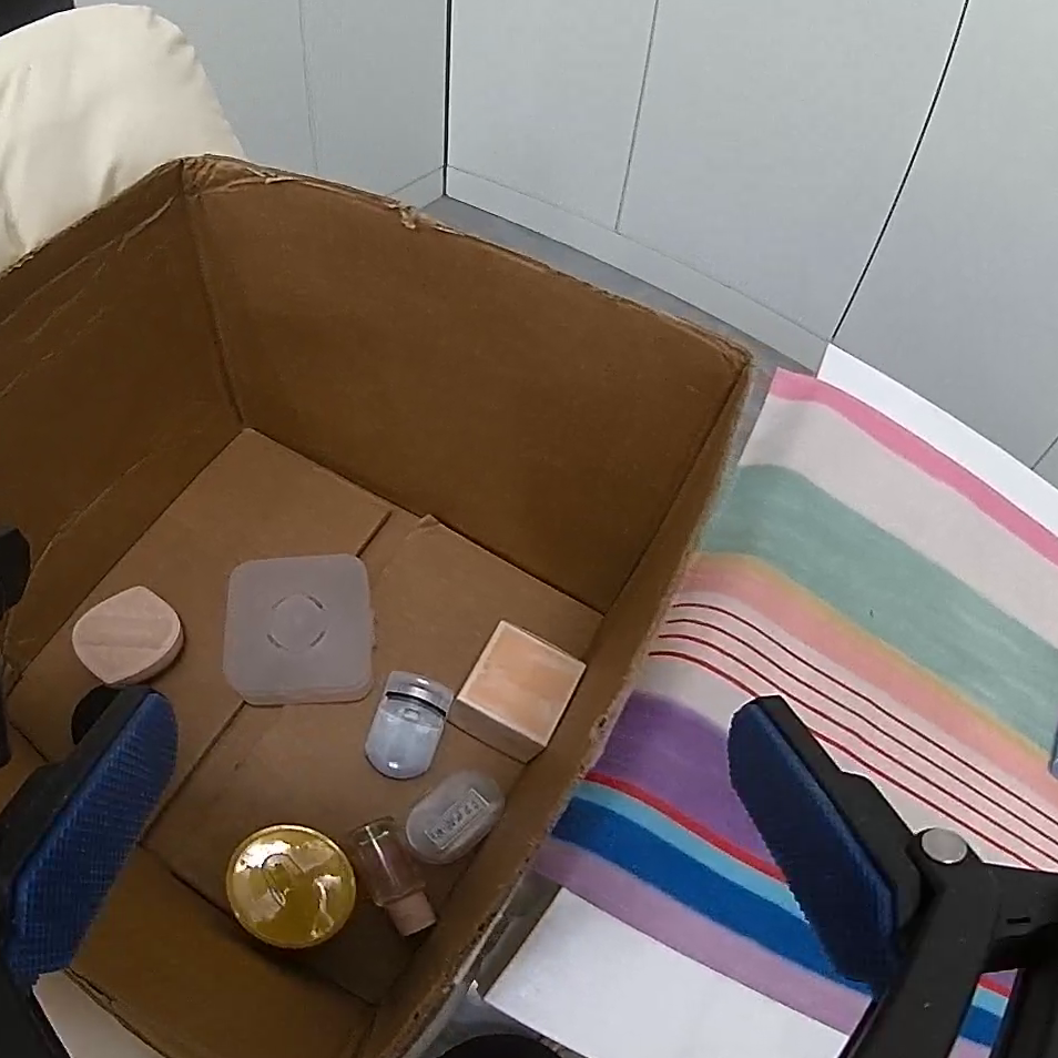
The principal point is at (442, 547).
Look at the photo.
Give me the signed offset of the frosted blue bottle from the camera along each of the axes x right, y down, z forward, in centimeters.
(-2.2, 11.5, 34.8)

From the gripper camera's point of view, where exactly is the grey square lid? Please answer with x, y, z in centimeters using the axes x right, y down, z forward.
(-8.1, 6.7, 35.9)

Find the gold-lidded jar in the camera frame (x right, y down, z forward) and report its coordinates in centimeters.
(-6.8, 16.4, 25.5)

